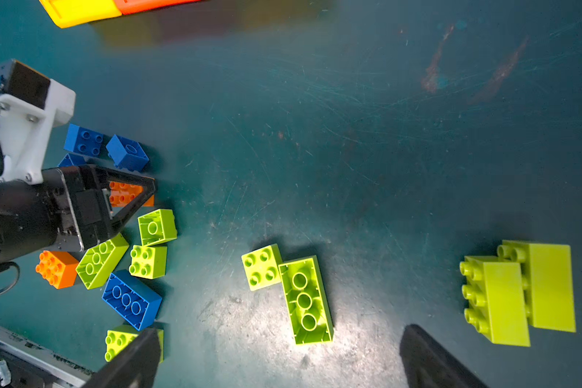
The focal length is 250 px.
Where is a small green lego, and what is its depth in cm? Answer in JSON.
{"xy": [260, 261], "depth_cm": 22.2}
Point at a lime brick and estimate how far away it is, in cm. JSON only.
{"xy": [545, 260], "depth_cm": 15.3}
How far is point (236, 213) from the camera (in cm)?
25.8
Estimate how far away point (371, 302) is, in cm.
21.1
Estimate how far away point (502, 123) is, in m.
0.190
